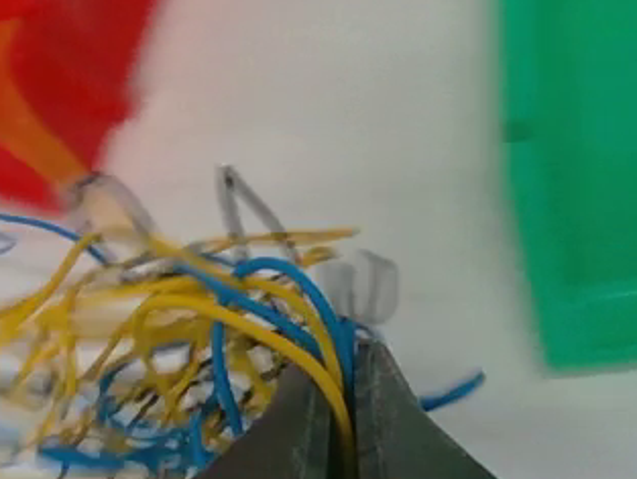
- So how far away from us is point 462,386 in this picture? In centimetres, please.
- Point 462,386 sits about 30.0 cm away.
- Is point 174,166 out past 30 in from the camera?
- Nope.
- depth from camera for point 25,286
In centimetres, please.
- 37.5 cm.
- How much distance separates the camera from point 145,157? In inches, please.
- Around 14.8 in.
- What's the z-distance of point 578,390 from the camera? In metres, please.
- Somewhere near 0.287 m.
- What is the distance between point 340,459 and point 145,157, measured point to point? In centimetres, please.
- That's roughly 29.2 cm.
